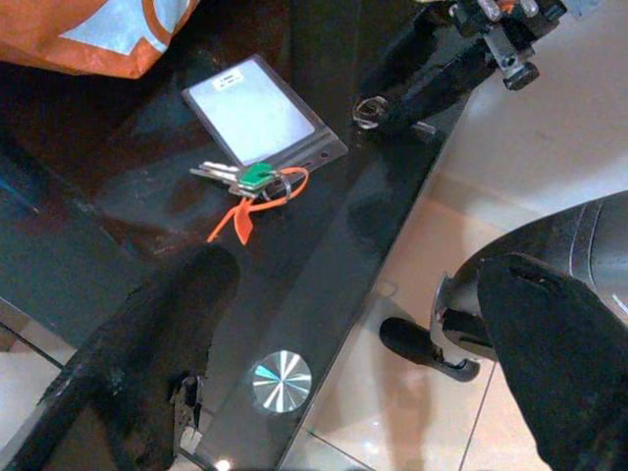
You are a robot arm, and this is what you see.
How far off is the spot at (x=142, y=388) from whoever took this picture? Roughly is fine. About 6 centimeters.
Check which of the spot at (x=200, y=271) and the spot at (x=215, y=417) is farther from the camera. The spot at (x=215, y=417).
How far back from the lens is the spot at (x=170, y=154)? Roughly is fine. About 26 centimeters.
Compare the spot at (x=254, y=366) with the spot at (x=309, y=165): which one is closer to the camera? The spot at (x=254, y=366).
What is the depth value of the spot at (x=398, y=231)? Roughly is fine. About 23 centimeters.
Measure how far the spot at (x=254, y=366) and the spot at (x=215, y=417) are from each other. Roughly is fine. About 3 centimeters.
